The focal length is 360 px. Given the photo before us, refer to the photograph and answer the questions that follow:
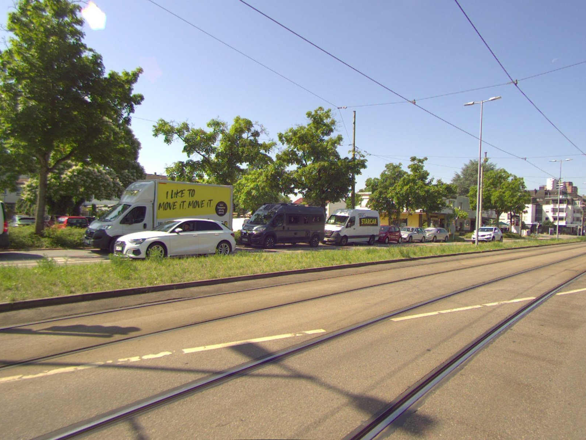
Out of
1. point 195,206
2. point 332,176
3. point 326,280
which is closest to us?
point 326,280

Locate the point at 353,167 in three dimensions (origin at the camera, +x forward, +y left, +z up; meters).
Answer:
(25.87, -4.29, 3.58)

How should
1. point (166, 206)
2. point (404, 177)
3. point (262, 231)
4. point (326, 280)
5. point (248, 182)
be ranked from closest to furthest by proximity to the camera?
point (326, 280), point (166, 206), point (262, 231), point (404, 177), point (248, 182)

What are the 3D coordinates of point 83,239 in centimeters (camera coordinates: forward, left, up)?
(1430, 858, -76)

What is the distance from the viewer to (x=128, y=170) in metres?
37.8

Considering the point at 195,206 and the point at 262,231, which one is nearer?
the point at 195,206

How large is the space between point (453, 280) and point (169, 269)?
23.6 ft

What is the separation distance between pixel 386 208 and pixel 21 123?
43449mm

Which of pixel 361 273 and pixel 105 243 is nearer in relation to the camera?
pixel 361 273

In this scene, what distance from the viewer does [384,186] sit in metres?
49.6

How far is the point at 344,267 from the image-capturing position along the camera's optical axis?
1148 cm

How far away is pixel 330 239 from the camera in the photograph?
27196 mm

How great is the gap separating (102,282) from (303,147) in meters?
22.0

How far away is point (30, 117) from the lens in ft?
42.9

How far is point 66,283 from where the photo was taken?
6.23m

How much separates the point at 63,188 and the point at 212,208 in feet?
70.3

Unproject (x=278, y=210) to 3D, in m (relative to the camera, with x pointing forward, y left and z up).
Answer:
(20.90, 0.84, 0.55)

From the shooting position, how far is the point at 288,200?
23.1 metres

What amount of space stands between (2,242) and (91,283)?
8194 millimetres

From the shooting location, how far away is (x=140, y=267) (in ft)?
26.7

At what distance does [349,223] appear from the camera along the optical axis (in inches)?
1030

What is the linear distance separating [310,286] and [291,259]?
3316 millimetres

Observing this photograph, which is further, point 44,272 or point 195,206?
point 195,206
